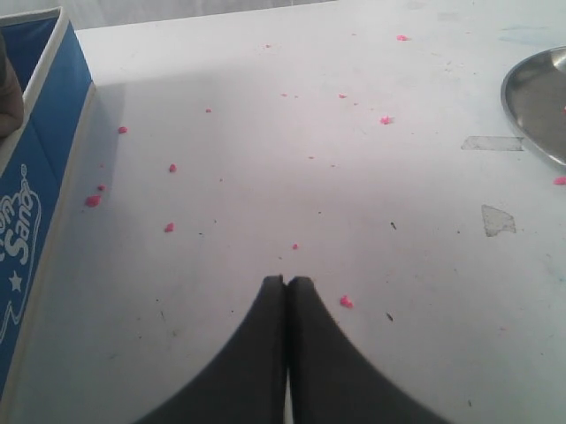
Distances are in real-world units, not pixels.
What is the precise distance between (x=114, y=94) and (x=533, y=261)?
435mm

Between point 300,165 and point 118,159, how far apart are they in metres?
0.165

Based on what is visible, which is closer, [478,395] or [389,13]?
[478,395]

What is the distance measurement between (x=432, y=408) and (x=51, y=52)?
39.5 centimetres

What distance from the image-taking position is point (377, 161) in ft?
1.207

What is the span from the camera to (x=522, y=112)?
1.306 ft

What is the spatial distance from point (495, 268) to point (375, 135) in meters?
0.162

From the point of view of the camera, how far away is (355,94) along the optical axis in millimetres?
455

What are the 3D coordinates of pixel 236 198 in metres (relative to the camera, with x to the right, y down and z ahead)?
(-0.036, 0.005, 0.345)

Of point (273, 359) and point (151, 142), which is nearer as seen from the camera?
point (273, 359)

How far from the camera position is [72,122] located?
412 millimetres

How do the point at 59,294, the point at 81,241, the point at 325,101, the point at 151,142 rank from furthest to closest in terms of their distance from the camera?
1. the point at 325,101
2. the point at 151,142
3. the point at 81,241
4. the point at 59,294

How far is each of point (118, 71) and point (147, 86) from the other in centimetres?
6.2

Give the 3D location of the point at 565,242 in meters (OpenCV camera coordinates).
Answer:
(0.189, 0.034, 0.294)

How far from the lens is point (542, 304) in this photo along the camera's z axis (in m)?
0.261

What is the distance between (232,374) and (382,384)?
0.024 metres

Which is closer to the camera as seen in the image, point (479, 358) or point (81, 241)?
point (479, 358)

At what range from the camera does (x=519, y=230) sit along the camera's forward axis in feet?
0.996

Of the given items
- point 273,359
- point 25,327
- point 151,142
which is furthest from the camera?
point 151,142

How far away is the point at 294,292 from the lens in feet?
0.343

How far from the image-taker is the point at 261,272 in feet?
0.951

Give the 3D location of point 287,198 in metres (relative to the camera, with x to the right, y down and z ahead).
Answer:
(0.005, 0.005, 0.341)

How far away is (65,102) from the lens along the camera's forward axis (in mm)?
402
